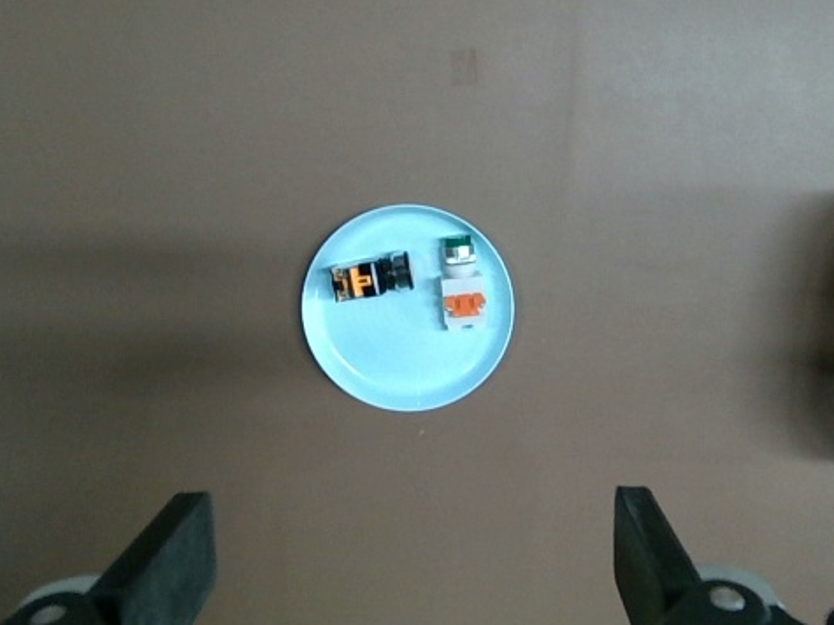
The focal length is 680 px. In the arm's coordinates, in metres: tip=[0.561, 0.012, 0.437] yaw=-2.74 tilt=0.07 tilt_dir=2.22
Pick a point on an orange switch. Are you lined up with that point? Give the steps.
Orange switch: pixel (367, 283)
Where the gripper would land: (440, 240)
Offset right in the image ≈ -0.063 m
Offset up in the image ≈ -0.032 m
Image right, in the arm's axes = (cos(yaw), sin(yaw)) = (cos(-2.74), sin(-2.74)) = (-0.920, -0.391)
Image up, in the arm's axes = (-sin(yaw), cos(yaw)) = (0.391, -0.920)
Move = offset right × image right + offset up × image up = -0.063 × (-0.920, -0.391) + (-0.032) × (0.391, -0.920) = (0.045, 0.054) m
Goal = tip + move = (0.561, 0.012) + (0.045, 0.054) = (0.606, 0.066) m
Distance to move = √(0.045² + 0.054²) = 0.070 m
Lined up (within 0.02 m)? 0.070 ≥ 0.02, so no
